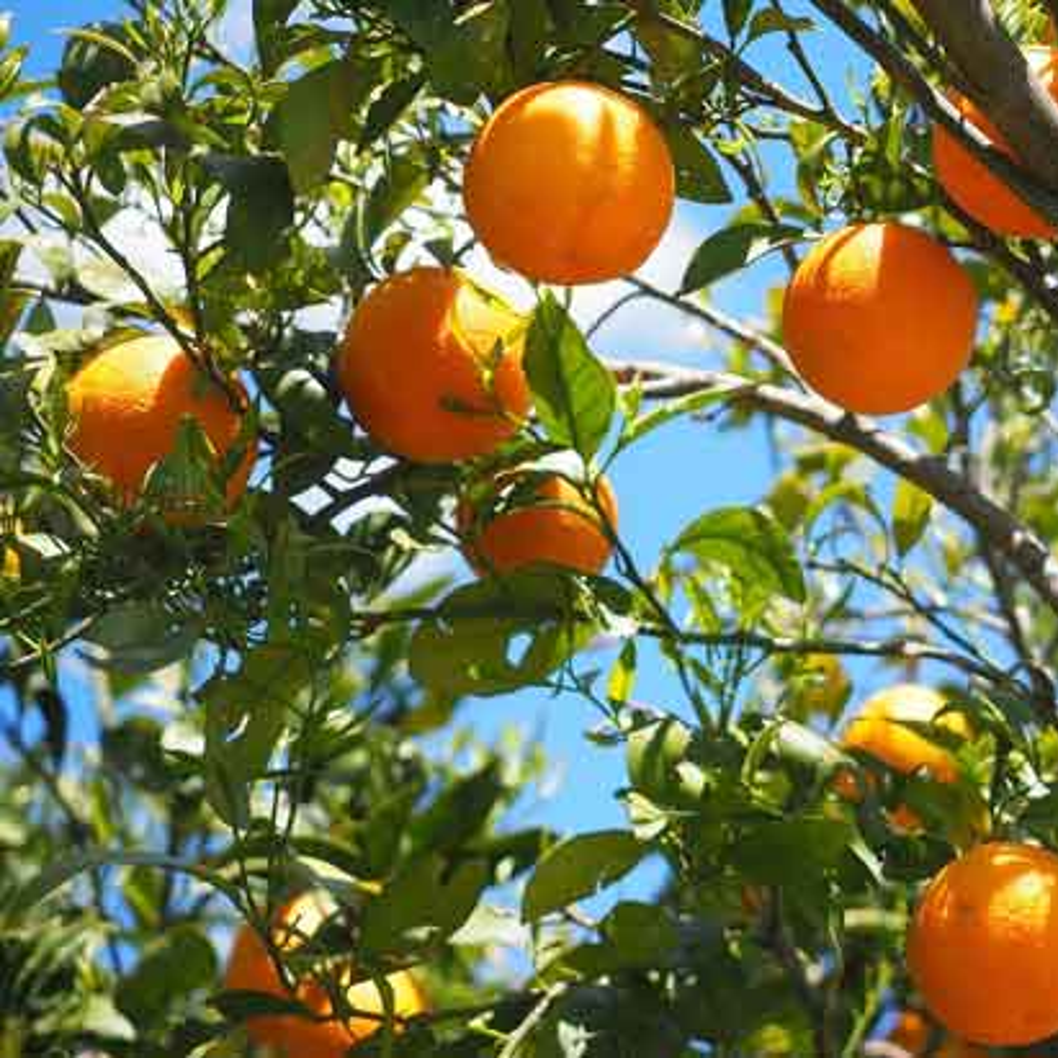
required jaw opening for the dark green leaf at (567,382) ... 29 millimetres
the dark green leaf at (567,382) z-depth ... 1094 millimetres
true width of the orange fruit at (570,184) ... 74 millimetres
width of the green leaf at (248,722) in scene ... 33 millimetres
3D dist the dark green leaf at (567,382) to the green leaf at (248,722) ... 188 millimetres
